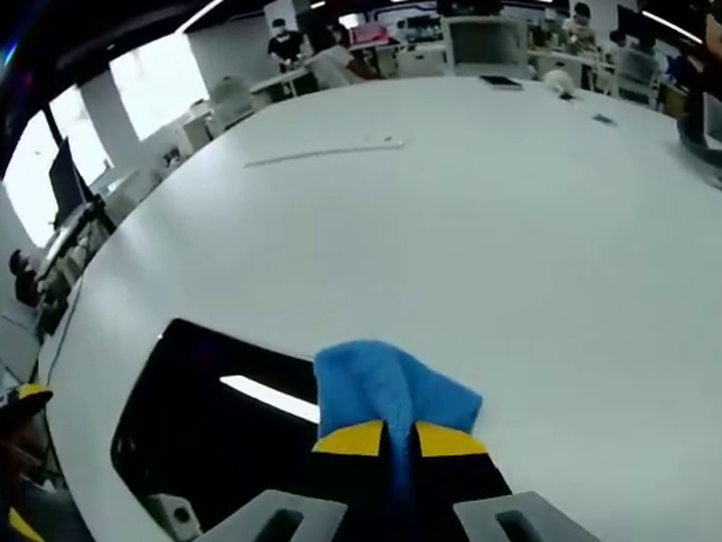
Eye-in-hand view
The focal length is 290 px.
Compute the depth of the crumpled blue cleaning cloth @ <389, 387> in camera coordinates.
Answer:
117 mm
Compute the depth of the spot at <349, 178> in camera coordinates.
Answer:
332 mm
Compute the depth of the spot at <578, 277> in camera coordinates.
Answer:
164 mm
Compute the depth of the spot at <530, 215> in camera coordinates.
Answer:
219 mm
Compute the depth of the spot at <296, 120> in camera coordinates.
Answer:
650 mm
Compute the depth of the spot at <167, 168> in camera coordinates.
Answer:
3831 mm
